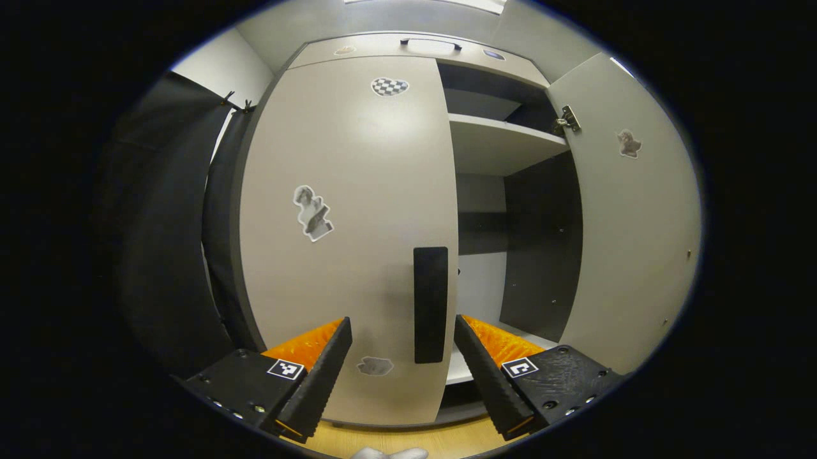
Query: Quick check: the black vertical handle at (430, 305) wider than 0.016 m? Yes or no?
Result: yes
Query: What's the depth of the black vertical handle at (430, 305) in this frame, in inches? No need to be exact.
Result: 7 in
